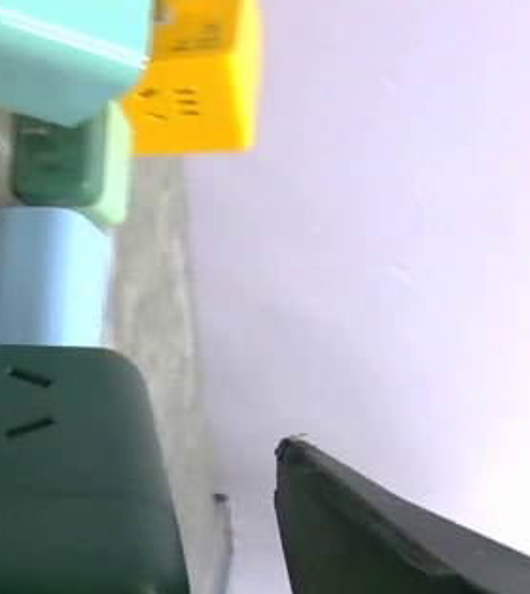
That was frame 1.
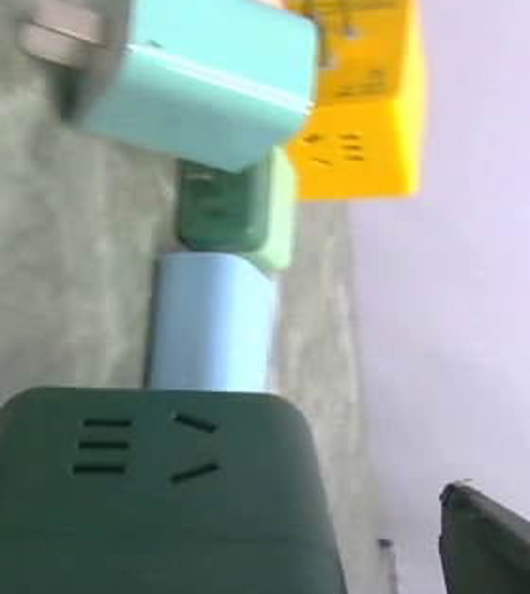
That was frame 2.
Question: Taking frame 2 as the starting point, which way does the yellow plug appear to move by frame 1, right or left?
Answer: Left.

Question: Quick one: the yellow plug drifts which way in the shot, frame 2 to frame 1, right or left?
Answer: Left.

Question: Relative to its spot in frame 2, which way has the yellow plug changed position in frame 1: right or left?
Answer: Left.

